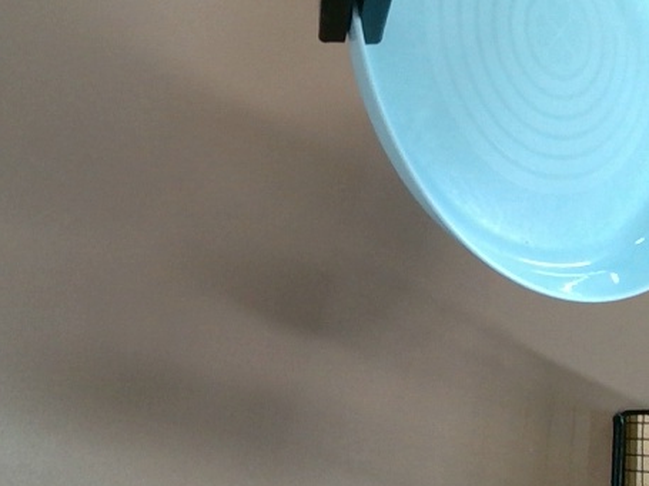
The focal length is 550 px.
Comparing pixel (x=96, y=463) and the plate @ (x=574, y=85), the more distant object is pixel (x=96, y=463).
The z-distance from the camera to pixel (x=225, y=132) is 38.5 centimeters.
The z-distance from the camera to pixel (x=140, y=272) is 33.4 centimeters.
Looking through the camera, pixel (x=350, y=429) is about 36.9 centimeters away.
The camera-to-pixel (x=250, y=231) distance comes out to 37.4 centimeters.
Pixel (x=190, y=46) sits 39.1 centimeters from the camera.
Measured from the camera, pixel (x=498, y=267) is 15.8 centimeters away.
